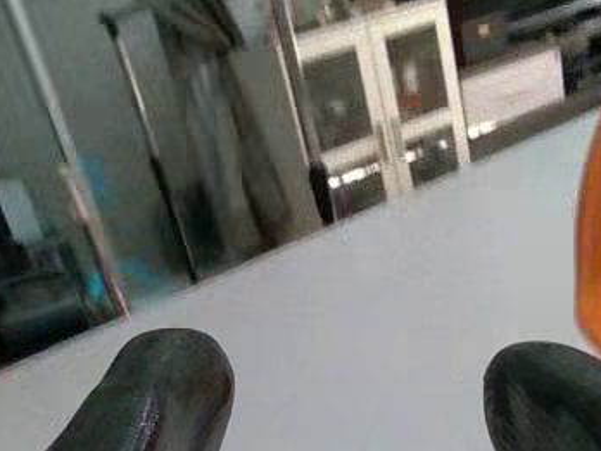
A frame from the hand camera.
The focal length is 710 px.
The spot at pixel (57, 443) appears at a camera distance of 7.1 centimetres.
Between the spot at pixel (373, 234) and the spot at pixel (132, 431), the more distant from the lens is the spot at pixel (373, 234).
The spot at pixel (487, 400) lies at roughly 10.5 centimetres from the camera.
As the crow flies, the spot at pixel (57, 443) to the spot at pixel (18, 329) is 71.7 centimetres.
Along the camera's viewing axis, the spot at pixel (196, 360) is 9.2 centimetres out.
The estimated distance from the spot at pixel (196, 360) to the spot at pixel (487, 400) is 4.5 centimetres.
